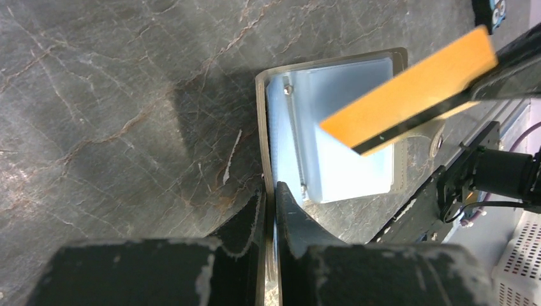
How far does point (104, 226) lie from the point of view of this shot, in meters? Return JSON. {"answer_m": 0.133}
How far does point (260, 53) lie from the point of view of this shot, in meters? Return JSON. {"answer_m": 0.168}
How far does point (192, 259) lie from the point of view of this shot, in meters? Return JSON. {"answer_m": 0.032}
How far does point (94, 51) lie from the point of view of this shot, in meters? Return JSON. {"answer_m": 0.119}
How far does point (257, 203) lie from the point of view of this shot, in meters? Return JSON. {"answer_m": 0.109}
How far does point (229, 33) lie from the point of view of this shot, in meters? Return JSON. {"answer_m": 0.155}
